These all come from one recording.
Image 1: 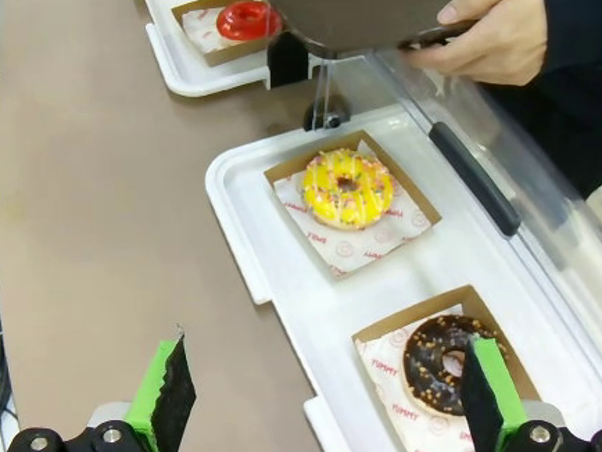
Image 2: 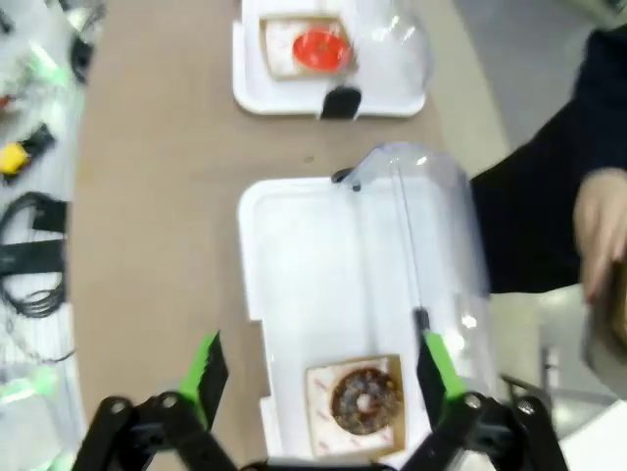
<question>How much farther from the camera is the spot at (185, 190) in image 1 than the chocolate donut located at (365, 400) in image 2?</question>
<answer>117 mm</answer>
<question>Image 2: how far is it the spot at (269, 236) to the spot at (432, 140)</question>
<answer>314 mm</answer>
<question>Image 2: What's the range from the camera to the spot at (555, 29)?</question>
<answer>2174 mm</answer>
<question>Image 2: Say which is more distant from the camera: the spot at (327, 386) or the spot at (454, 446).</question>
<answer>The spot at (327, 386)</answer>
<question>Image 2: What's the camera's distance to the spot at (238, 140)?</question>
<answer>487 mm</answer>
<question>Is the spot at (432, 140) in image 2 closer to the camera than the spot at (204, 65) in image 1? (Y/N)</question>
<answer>Y</answer>
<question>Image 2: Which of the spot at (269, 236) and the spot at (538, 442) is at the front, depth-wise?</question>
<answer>The spot at (538, 442)</answer>
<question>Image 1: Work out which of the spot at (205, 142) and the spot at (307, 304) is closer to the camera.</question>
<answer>The spot at (307, 304)</answer>
